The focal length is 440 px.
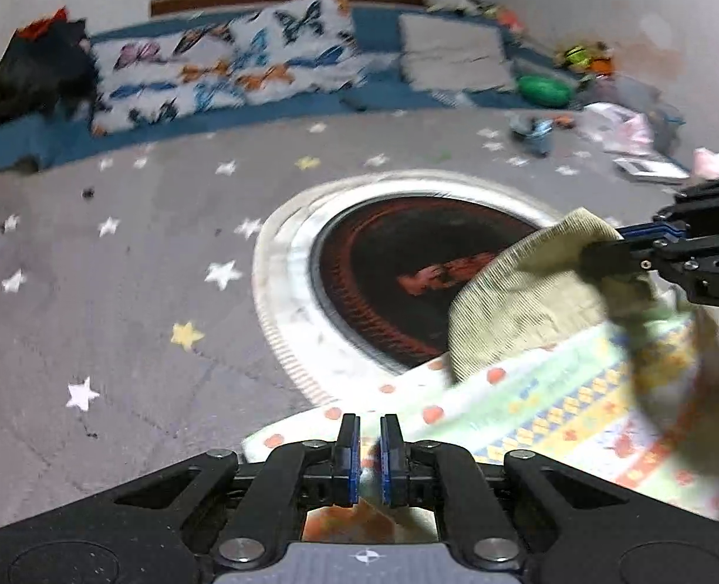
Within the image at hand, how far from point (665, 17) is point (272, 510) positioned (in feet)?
7.82

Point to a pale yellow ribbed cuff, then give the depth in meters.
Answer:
(520, 299), 0.237 meters

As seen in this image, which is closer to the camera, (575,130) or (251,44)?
(575,130)

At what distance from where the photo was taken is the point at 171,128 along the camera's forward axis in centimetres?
136.5

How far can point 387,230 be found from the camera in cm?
36.6

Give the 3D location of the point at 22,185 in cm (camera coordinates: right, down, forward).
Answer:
(-41.6, -13.9, 40.9)

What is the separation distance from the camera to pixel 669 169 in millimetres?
570

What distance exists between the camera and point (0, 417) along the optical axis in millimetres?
194

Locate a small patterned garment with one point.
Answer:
(561, 411)

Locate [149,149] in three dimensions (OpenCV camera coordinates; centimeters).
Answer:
(-25.5, -17.6, 46.8)

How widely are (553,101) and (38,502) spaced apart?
2.26 m

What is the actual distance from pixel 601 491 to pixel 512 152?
0.53 m

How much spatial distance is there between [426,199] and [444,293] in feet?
0.44

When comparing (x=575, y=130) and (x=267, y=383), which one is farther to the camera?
(x=575, y=130)

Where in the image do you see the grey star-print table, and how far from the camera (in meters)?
(121, 317), 0.265 meters

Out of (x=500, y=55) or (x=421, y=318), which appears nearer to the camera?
(x=421, y=318)

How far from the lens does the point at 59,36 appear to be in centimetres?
117.3

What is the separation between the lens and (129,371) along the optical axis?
0.23 m

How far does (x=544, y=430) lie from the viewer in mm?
195

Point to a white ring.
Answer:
[397,270]

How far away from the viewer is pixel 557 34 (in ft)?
6.56
